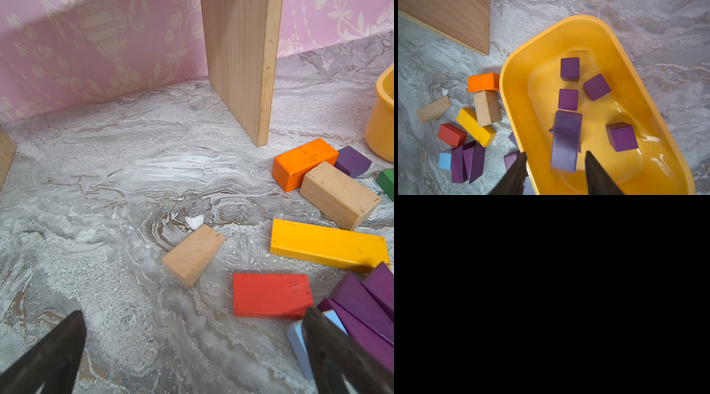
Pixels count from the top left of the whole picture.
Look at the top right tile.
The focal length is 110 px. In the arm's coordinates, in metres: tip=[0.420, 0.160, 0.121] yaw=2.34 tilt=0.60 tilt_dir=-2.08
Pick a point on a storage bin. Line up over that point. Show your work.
Storage bin: pixel (516, 101)
Going straight down, the gripper lands at: (556, 153)
Offset right in the image ≈ -0.074 m
Offset up in the image ≈ 0.050 m
Image right, in the arm's axes = (cos(yaw), sin(yaw)) = (cos(2.34), sin(2.34)) = (-0.696, 0.718)
Image up, in the arm's axes = (-sin(yaw), cos(yaw)) = (-0.718, -0.696)
Move = offset right * image right + offset up * image up = -0.074 * (-0.696, 0.718) + 0.050 * (-0.718, -0.696) = (0.016, -0.088) m
Goal = tip + move = (0.420, 0.160) + (0.016, -0.088) = (0.436, 0.072) m
Distance to move = sqrt(0.016^2 + (-0.088)^2) = 0.089 m
Lined up before the move (within 0.02 m)? 0.089 >= 0.02, so no
